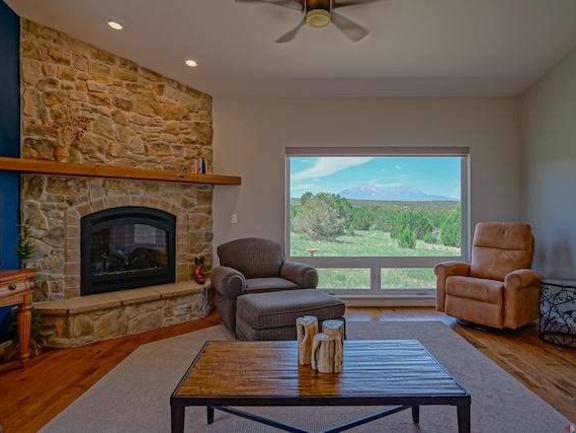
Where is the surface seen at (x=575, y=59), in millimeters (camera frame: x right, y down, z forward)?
(2975, -1626, 3572)

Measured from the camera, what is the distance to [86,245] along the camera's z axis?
3.46 m

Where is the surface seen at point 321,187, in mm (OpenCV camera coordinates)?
(453, -402, 4613)

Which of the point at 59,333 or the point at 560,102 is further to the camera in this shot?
the point at 560,102

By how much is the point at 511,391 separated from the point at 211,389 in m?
2.05

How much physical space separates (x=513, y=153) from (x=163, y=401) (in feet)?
16.0

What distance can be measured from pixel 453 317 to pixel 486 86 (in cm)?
286

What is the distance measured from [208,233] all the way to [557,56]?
4.45 meters

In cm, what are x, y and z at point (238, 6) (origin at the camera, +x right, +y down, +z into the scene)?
(-42, -178, 284)

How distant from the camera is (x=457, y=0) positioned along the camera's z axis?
2.82 meters

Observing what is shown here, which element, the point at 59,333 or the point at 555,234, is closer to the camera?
the point at 59,333

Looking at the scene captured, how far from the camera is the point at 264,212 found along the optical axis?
14.8 feet

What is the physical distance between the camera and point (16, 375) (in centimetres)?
247

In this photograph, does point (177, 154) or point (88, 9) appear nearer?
point (88, 9)

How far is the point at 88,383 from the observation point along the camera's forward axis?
2.37 metres

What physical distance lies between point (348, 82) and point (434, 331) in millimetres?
3003

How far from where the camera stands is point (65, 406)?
2082mm

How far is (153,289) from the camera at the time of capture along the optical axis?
3690mm

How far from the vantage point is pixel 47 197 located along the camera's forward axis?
3209 millimetres

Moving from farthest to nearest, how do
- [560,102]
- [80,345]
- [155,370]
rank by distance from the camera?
1. [560,102]
2. [80,345]
3. [155,370]

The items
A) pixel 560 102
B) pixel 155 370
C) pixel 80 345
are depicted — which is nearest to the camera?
pixel 155 370

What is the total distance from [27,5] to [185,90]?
1670 millimetres

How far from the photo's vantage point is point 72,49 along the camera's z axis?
3.34m
